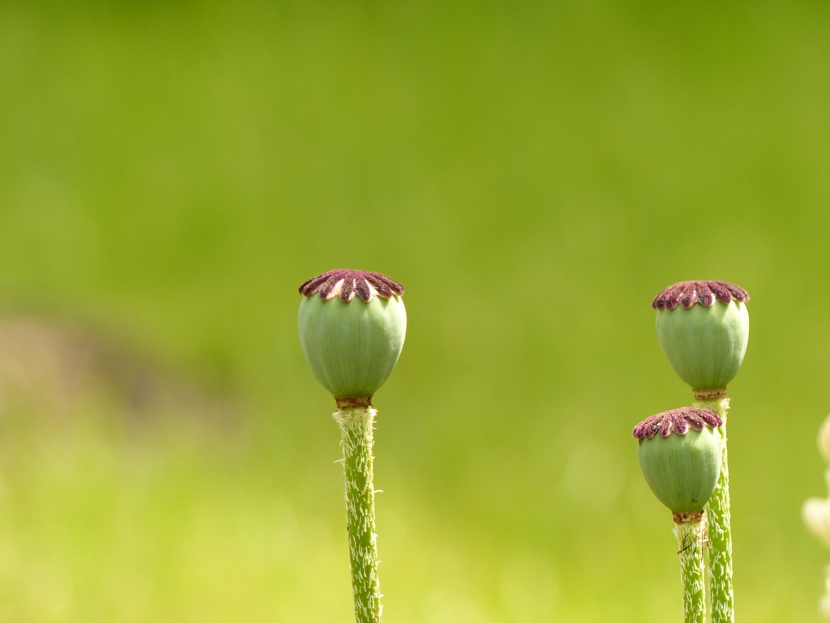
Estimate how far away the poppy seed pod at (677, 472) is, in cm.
121.4
